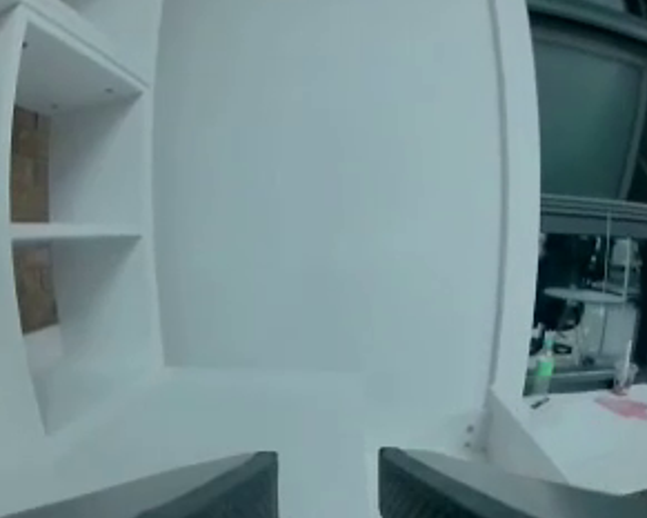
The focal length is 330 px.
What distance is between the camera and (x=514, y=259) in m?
0.77

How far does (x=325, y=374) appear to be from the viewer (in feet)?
1.86

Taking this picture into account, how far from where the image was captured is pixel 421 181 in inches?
31.06

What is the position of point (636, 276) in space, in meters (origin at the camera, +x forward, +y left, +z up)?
(1.099, -1.320, -0.042)

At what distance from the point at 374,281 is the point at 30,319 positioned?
0.77 m

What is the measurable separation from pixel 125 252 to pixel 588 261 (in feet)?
4.88

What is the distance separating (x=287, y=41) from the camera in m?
0.78

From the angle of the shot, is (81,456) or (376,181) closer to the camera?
(81,456)

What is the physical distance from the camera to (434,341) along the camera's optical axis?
809mm

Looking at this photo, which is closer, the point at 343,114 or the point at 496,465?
the point at 496,465

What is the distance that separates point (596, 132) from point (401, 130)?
95.8 cm

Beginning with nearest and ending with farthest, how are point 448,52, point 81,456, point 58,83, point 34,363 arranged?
1. point 81,456
2. point 58,83
3. point 34,363
4. point 448,52

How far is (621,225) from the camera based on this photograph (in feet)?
3.24

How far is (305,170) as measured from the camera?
2.634ft

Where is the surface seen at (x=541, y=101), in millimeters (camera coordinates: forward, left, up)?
(1069, -798, 606)

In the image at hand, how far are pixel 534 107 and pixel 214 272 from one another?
36.25 inches

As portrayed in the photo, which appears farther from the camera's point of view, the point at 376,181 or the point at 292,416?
the point at 376,181

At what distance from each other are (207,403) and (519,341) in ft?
2.48

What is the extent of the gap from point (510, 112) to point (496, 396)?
684 mm

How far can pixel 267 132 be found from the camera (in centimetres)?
80.3

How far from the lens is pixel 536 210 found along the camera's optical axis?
758mm

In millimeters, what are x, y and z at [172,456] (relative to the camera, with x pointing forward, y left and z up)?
(311, 168, -213)

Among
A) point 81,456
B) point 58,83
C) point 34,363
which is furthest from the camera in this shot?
point 34,363
